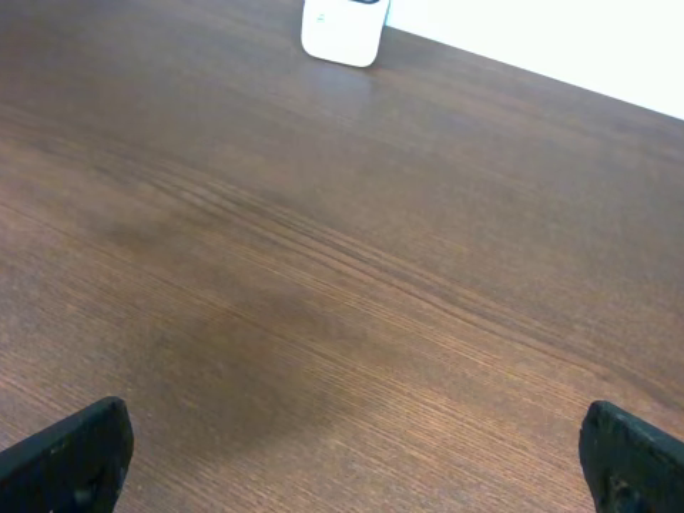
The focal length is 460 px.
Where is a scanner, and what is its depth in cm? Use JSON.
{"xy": [345, 26], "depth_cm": 52.2}
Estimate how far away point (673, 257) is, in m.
0.408
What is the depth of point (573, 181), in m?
0.461
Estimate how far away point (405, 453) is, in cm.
26.9
